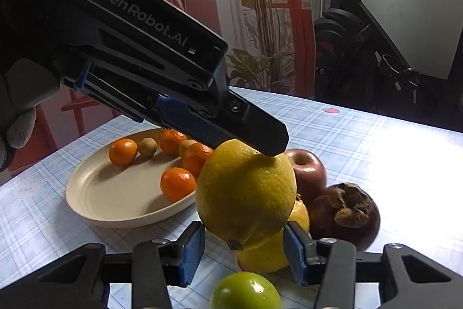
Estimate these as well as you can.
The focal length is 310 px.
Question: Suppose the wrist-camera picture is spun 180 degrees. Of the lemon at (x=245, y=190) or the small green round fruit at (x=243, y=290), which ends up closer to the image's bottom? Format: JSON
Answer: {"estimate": "the lemon"}

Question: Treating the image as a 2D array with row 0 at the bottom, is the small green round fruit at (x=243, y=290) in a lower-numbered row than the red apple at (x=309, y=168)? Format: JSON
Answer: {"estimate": "yes"}

